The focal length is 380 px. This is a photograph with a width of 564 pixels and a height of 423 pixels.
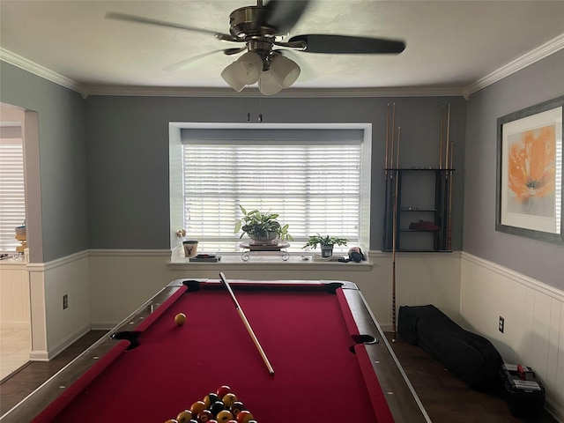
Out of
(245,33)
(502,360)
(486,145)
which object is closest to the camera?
(245,33)

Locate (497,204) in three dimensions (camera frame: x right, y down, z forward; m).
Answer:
(1.77, -0.05, 3.15)

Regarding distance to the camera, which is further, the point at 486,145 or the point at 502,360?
the point at 486,145

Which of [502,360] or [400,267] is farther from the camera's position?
[400,267]

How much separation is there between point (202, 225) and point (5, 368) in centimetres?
219

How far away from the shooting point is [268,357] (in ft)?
5.07

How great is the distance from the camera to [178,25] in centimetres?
228

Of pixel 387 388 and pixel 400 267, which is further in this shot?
pixel 400 267

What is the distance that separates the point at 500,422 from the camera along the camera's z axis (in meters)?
2.43

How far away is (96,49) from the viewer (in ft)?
8.88

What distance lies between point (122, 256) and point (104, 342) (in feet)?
8.11

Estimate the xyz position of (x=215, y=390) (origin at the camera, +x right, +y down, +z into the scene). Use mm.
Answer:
(-226, 609, 1302)

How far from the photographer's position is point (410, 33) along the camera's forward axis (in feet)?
7.76

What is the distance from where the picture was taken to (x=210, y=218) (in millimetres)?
4457

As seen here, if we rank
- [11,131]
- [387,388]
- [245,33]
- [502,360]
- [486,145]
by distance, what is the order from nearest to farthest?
[387,388] → [245,33] → [502,360] → [486,145] → [11,131]

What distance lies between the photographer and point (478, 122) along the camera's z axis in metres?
3.55

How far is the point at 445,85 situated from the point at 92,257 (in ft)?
12.8

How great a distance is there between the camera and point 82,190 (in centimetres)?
384

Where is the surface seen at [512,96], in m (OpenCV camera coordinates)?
(1.80, -0.90, 2.99)

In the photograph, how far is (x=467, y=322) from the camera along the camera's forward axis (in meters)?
3.75

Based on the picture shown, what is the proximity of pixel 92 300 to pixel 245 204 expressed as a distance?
74.1 inches

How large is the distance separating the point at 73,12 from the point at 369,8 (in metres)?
1.62

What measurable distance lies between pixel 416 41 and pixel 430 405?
244 centimetres
